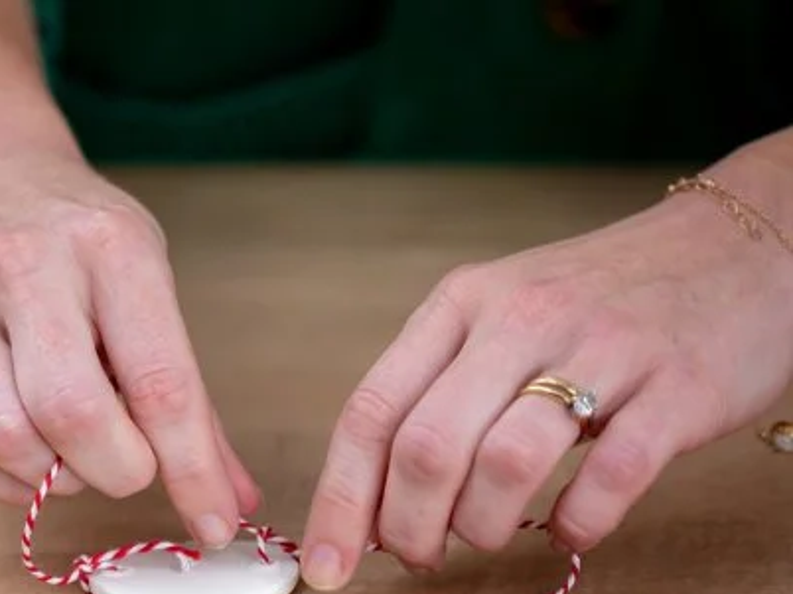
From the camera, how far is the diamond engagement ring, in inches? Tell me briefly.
29.2 inches, roughly.

